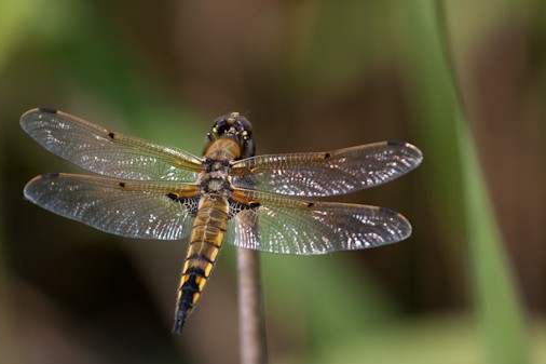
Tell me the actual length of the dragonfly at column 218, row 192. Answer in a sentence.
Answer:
The maximum extent of the dragonfly at column 218, row 192 is roughly 0.070 metres.
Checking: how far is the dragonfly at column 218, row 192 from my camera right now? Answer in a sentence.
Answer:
The photo places the dragonfly at column 218, row 192 at a depth of 0.241 metres.
